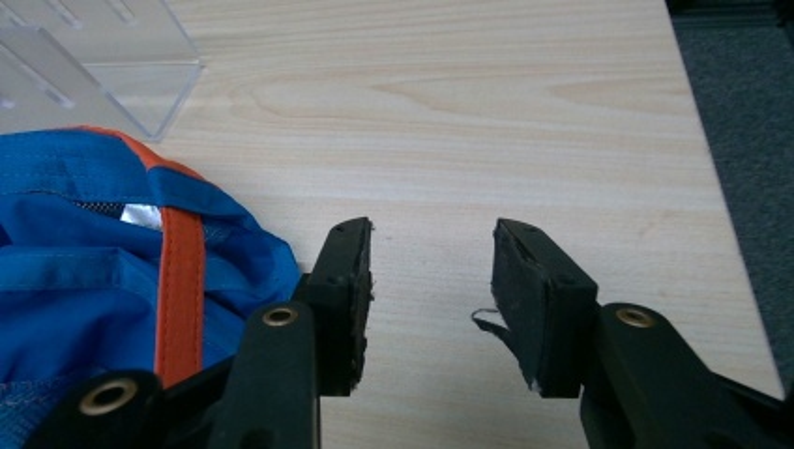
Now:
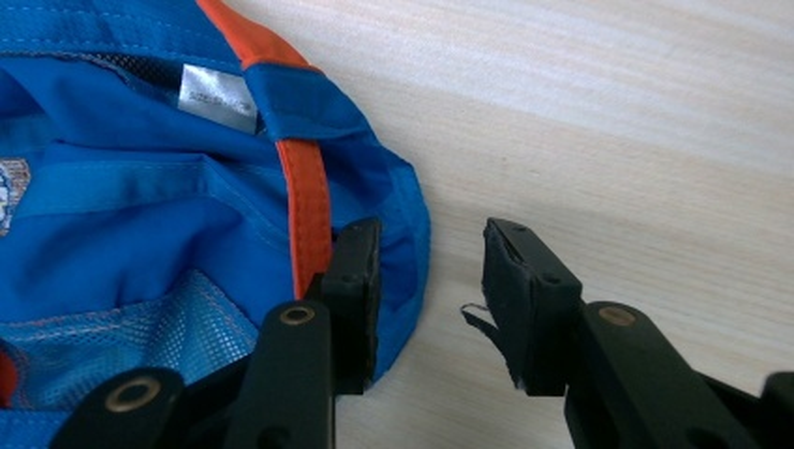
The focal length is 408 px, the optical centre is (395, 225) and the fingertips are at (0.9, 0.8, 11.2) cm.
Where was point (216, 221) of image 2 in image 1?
[123, 309]
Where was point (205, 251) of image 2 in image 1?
[109, 343]
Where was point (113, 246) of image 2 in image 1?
[23, 325]
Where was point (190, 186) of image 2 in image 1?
[104, 276]
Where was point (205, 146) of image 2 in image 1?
[122, 244]
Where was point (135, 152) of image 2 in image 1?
[61, 247]
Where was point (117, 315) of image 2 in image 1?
[1, 391]
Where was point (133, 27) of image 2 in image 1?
[92, 182]
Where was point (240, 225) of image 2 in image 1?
[147, 316]
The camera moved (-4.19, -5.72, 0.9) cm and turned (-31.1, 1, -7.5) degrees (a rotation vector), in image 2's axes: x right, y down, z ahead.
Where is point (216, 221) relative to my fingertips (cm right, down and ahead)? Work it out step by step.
Match in image 1: (123, 309)
Lens distortion: small
Corrected for the turn = (123, 309) rotated by (31.1, -1, 7.5) degrees = (101, 40)
Shift in y = 40 - 221 = -181 px
Pixels from centre = 40 - 225 = -185 px
Depth = (focal length * move down - pixels from centre * move ahead) / shift = (408 * (-5.72) - (-185) * 0.9) / (-181) = (-2333.76 - (-166.5)) / (-181) = -2167.26 / (-181) = 12.0 cm
Right of the camera = (x - centre x) * depth / focal length = (216 - 395) * 12.0 / 408 = -5.3 cm
Down from the camera = (y - centre y) * depth / focal length = (221 - 225) * 12.0 / 408 = -0.1 cm
Offset = (right, down, depth) - fingertips = (-5.3, -0.1, 12.0) - (0.9, 0.8, 11.2) = (-6.2, -0.9, 0.8) cm
Between the fingers? no
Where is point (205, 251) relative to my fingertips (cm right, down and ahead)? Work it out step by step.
Match in image 1: (109, 343)
Lens distortion: small
Corrected for the turn = (109, 343) rotated by (31.1, -1, 7.5) degrees = (94, 76)
Shift in y = 76 - 251 = -175 px
Pixels from centre = 76 - 225 = -149 px
Depth = (focal length * move down - pixels from centre * move ahead) / shift = (408 * (-5.72) - (-149) * 0.9) / (-175) = (-2333.76 - (-134.1)) / (-175) = -2199.66 / (-175) = 12.6 cm
Right of the camera = (x - centre x) * depth / focal length = (205 - 395) * 12.6 / 408 = -5.9 cm
Down from the camera = (y - centre y) * depth / focal length = (251 - 225) * 12.6 / 408 = 0.8 cm
Offset = (right, down, depth) - fingertips = (-5.9, 0.8, 12.6) - (0.9, 0.8, 11.2) = (-6.8, 0.0, 1.4) cm
Between the fingers? no
